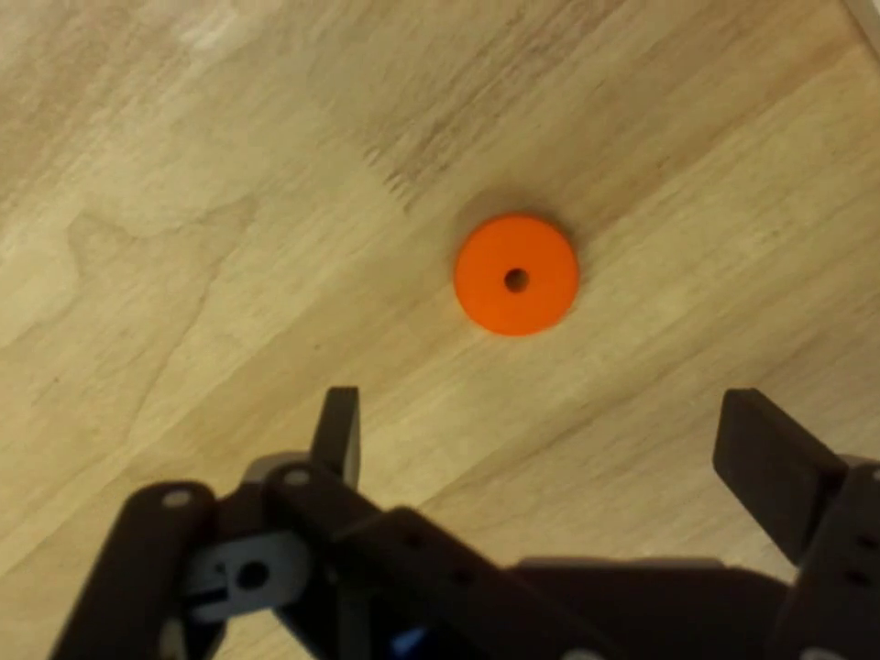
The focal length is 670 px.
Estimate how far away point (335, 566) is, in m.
0.096
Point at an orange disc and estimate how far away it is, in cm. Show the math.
Pixel: (516, 249)
Edge pixels: (454, 290), (576, 259)
Size in the image = sqrt((576 - 454)**2 + (290 - 259)**2) = 126 px
Actual size ~ 3.6 cm
Distance = focal length * actual size / size in the image = 670 * 3.6 / 126 = 19.1 cm
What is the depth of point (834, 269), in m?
0.197
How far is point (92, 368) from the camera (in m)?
0.231
